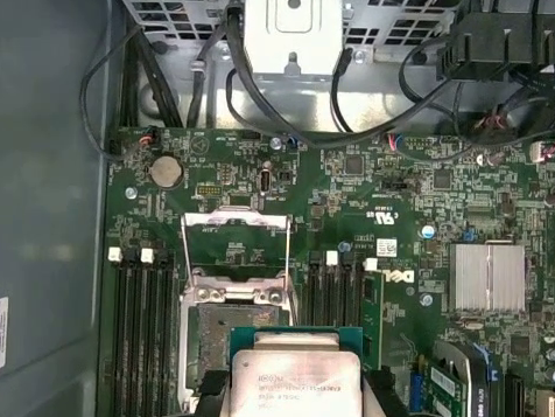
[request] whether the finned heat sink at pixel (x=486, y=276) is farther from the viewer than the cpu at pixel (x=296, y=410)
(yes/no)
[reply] Yes.
